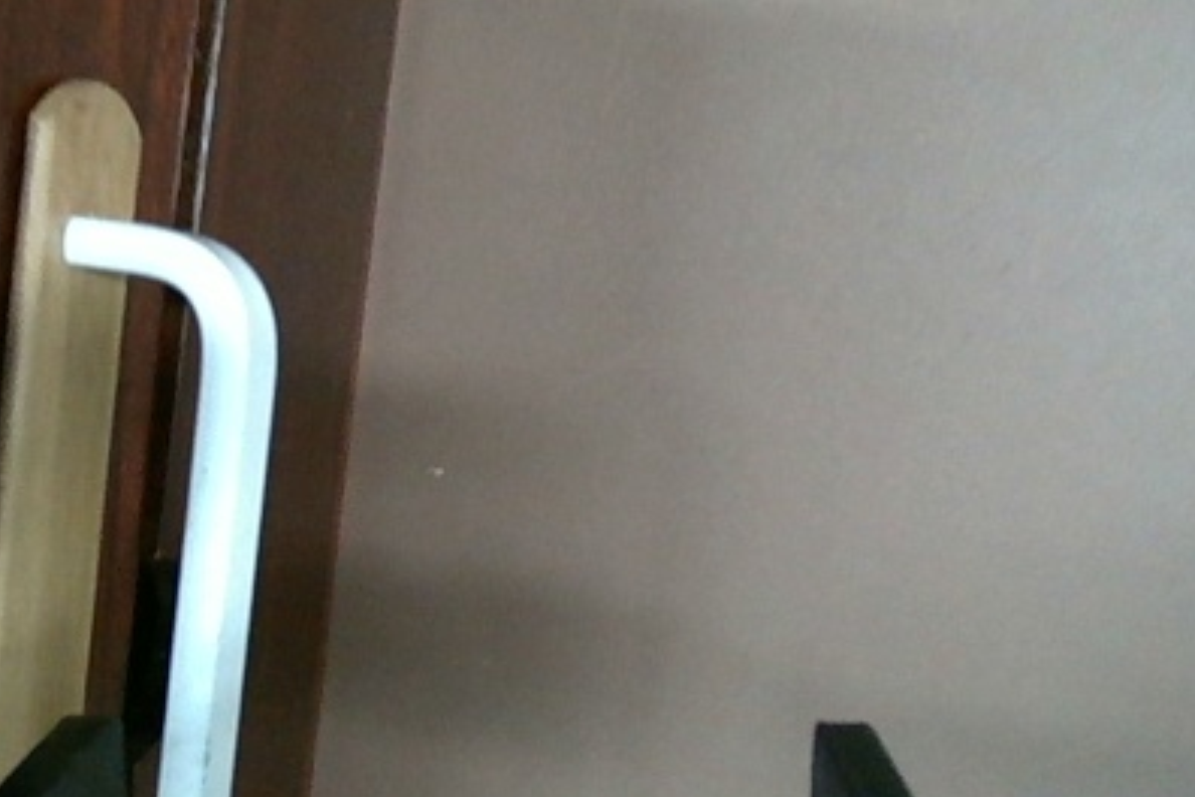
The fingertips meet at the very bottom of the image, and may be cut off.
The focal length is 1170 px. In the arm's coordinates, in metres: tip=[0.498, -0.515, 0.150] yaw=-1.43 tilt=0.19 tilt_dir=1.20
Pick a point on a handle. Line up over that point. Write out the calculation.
Handle: at (224, 605)
Where the gripper would land: (604, 569)
Offset right in the image ≈ -0.037 m
Offset up in the image ≈ 0.023 m (measured in the arm's xy plane; from this camera angle, the point appears below the landing spot)
Image right, in the arm's axes = (cos(yaw), sin(yaw)) = (cos(-1.43), sin(-1.43)) = (0.140, -0.990)
Image up, in the arm's axes = (-sin(yaw), cos(yaw)) = (0.990, 0.140)
Move = offset right · image right + offset up · image up = -0.037 · (0.140, -0.990) + 0.023 · (0.990, 0.140) = (0.018, 0.040) m
Target = tip + move = (0.498, -0.515) + (0.018, 0.040) = (0.516, -0.475) m
Length of the move = √(0.018² + 0.040²) = 0.044 m
Already lined up (within 0.02 m)? 0.044 ≥ 0.02, so no
